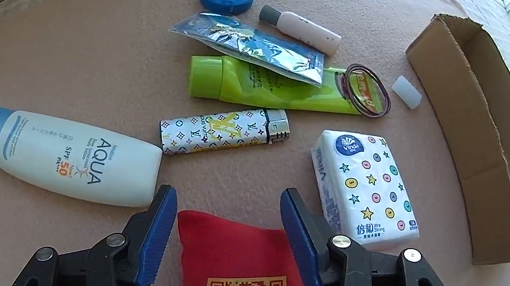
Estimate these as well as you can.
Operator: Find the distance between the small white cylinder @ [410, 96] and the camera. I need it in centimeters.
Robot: I'd say 18.9 cm.
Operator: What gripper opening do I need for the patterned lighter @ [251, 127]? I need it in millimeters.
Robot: The patterned lighter @ [251, 127]: about 22 mm.
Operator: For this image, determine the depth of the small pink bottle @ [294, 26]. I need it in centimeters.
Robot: It's 19.6 cm away.
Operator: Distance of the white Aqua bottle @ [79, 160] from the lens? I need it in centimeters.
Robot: The camera is 12.5 cm from the white Aqua bottle @ [79, 160].
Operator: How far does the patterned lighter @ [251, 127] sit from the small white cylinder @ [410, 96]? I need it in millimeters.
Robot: Around 159 mm.
